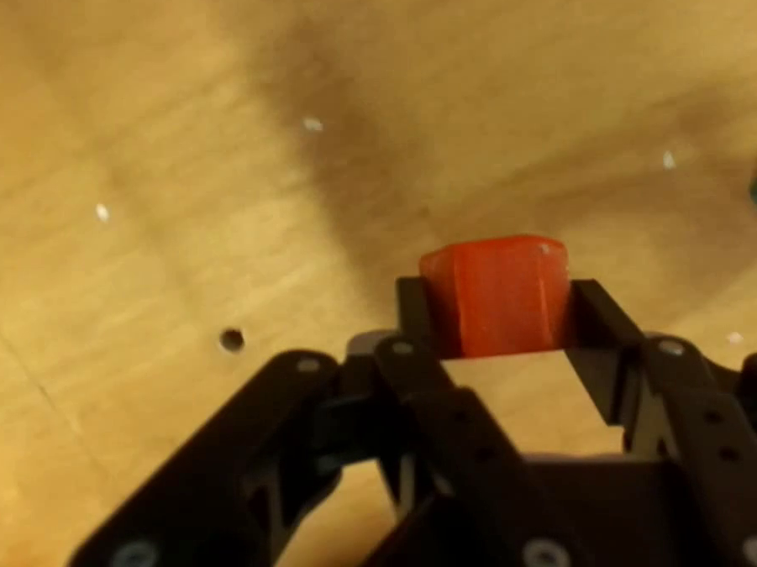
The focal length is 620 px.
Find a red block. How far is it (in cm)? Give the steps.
Position in the image: (496, 280)
Endpoints: (491, 239), (502, 354)
Span in the image = √((502 - 491)² + (354 - 239)²) = 116 px
Actual span ≈ 2.8 cm
Depth = focal length · actual span / span in the image = 620 · 2.8 / 116 = 15.0 cm
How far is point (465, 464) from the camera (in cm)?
8.5
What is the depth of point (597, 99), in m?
0.20
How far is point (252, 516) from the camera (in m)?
0.08
